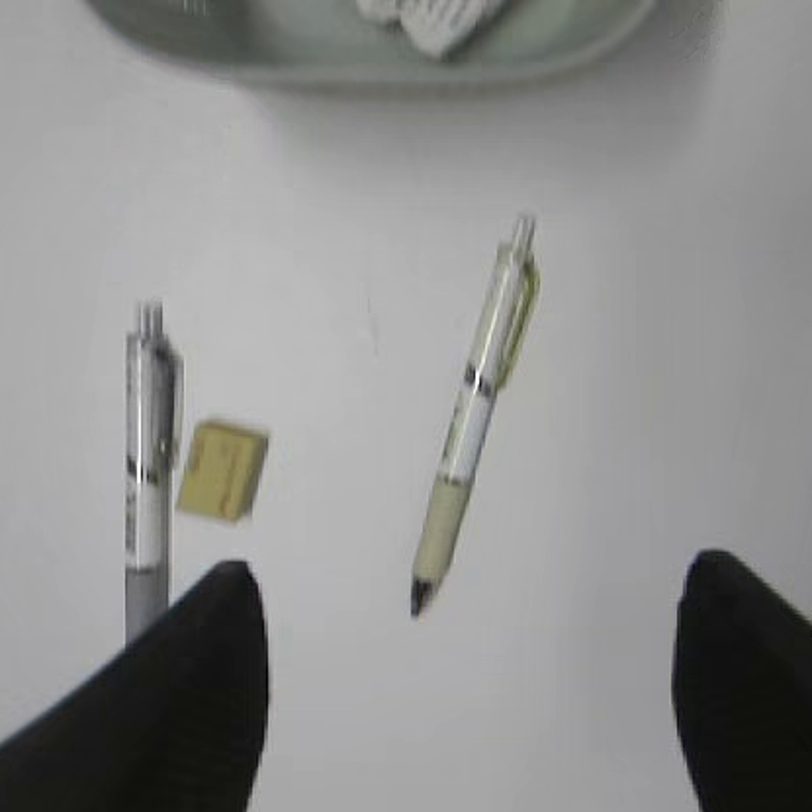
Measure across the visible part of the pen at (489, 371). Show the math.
Actual size ≈ 14.3 cm
Edge pixels: (420, 613), (533, 218)
Size in pixels = √((533 - 420)² + (613 - 218)²) = 411 px
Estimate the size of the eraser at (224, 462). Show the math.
Actual size ≈ 3.3 cm
Edge pixels: (211, 518), (234, 425)
Size in pixels = √((234 - 211)² + (518 - 425)²) = 96 px
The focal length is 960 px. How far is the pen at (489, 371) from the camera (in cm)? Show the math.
Depth = focal length × actual size / size in pixels = 960 × 14.3 / 411 = 33.4 cm
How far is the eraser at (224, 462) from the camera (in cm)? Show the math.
Depth = focal length × actual size / size in pixels = 960 × 3.3 / 96 = 33.0 cm
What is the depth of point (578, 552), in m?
0.339
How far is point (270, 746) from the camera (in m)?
0.354
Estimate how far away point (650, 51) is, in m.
0.306
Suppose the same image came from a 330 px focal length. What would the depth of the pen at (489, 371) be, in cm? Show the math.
Depth = focal length × actual size / size in pixels = 330 × 14.3 / 411 = 11.5 cm
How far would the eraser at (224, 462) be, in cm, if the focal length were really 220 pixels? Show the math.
Depth = focal length × actual size / size in pixels = 220 × 3.3 / 96 = 7.6 cm
